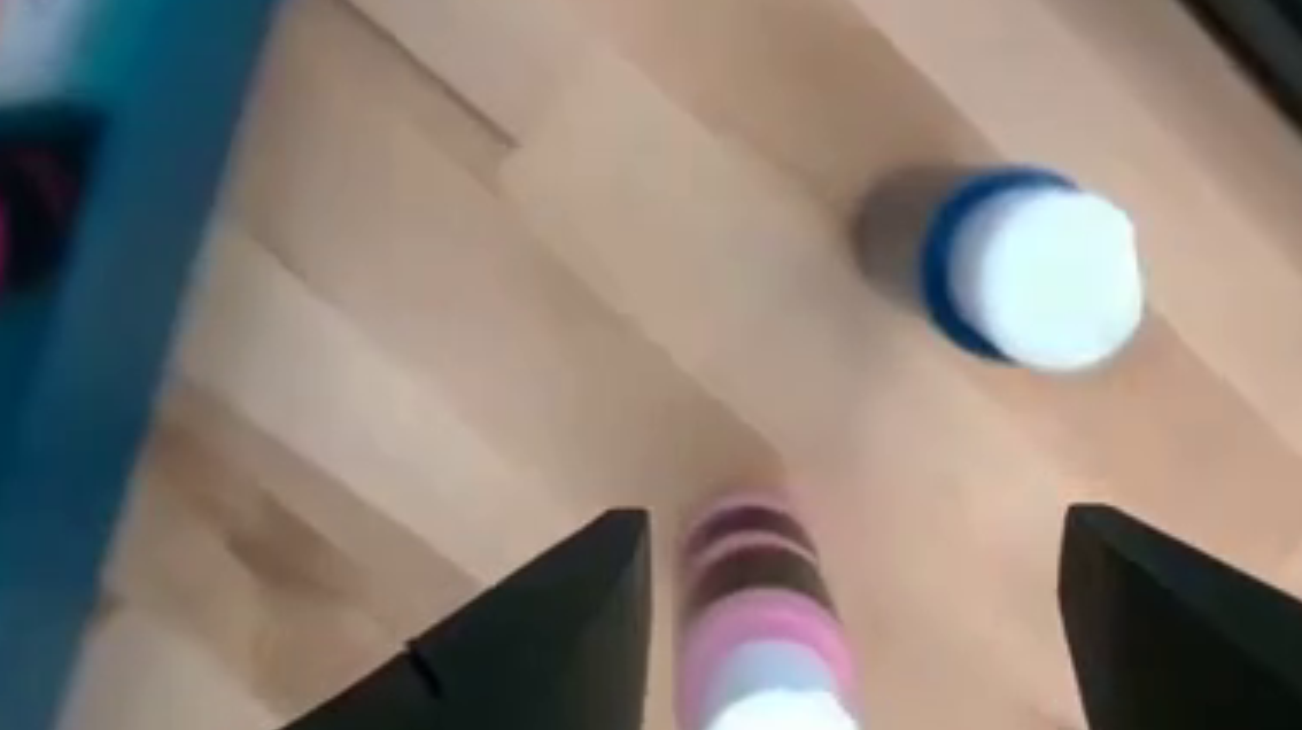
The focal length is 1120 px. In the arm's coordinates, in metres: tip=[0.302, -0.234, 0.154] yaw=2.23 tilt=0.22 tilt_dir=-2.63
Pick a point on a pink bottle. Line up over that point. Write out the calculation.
Pink bottle: at (762, 673)
Going straight down, the gripper lands at: (799, 357)
Error right in the image ≈ -0.010 m
Error up in the image ≈ -0.041 m
Image right, in the arm's axes = (cos(yaw), sin(yaw)) = (cos(2.23), sin(2.23)) = (-0.612, 0.790)
Image up, in the arm's axes = (-sin(yaw), cos(yaw)) = (-0.790, -0.612)
Move = error right · image right + error up · image up = -0.010 · (-0.612, 0.790) + (-0.041) · (-0.790, -0.612) = (0.039, 0.017) m
Goal = tip + move = (0.302, -0.234) + (0.039, 0.017) = (0.341, -0.217) m
Length of the move = √(0.039² + 0.017²) = 0.043 m
Lined up before the move (within 0.02 m)? 0.043 ≥ 0.02, so no
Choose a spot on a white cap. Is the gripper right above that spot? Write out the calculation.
White cap: at (1045, 263)
Going straight down, the gripper lands at: (799, 357)
Error right in the image ≈ 0.032 m
Error up in the image ≈ 0.026 m
Image right, in the arm's axes = (cos(yaw), sin(yaw)) = (cos(2.23), sin(2.23)) = (-0.612, 0.790)
Image up, in the arm's axes = (-sin(yaw), cos(yaw)) = (-0.790, -0.612)
Move = error right · image right + error up · image up = 0.032 · (-0.612, 0.790) + 0.026 · (-0.790, -0.612) = (-0.040, 0.009) m
Goal = tip + move = (0.302, -0.234) + (-0.040, 0.009) = (0.262, -0.225) m
Length of the move = √((-0.040)² + 0.009²) = 0.041 m
Lined up (within 0.02 m)? 0.041 ≥ 0.02, so no
